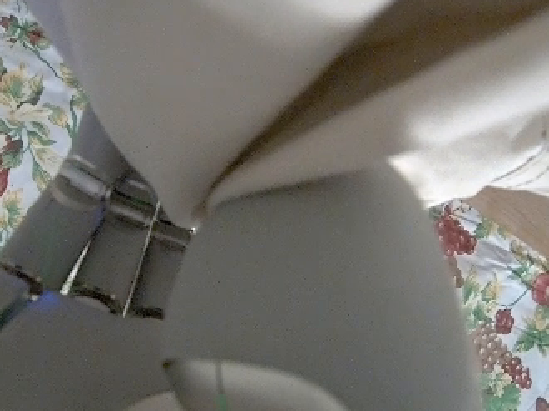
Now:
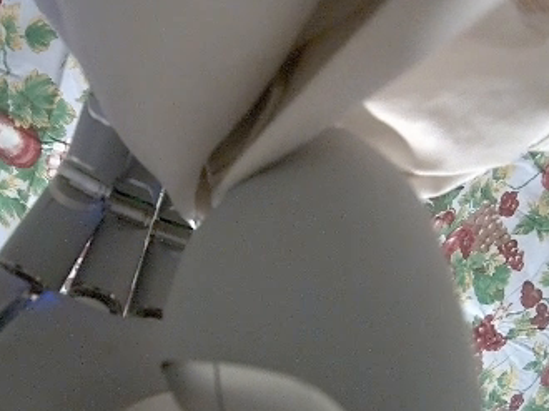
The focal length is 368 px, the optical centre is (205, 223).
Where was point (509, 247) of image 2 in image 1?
[513, 365]
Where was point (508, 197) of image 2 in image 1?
[502, 315]
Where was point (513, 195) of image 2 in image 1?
[506, 313]
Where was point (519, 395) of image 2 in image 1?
out of view
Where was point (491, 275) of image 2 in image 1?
[500, 396]
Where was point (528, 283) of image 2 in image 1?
[540, 400]
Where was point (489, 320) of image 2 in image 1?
out of view
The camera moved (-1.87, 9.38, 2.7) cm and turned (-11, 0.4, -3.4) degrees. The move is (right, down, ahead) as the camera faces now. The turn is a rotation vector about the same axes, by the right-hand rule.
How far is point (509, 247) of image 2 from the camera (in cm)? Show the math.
Same point in image 1: (513, 365)
Lens distortion: small, but non-square pixels can throw off triangulation
Depth ≈ 66.1 cm
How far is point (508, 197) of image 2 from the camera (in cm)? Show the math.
Same point in image 1: (502, 315)
Lens distortion: small, but non-square pixels can throw off triangulation
Depth ≈ 63.3 cm
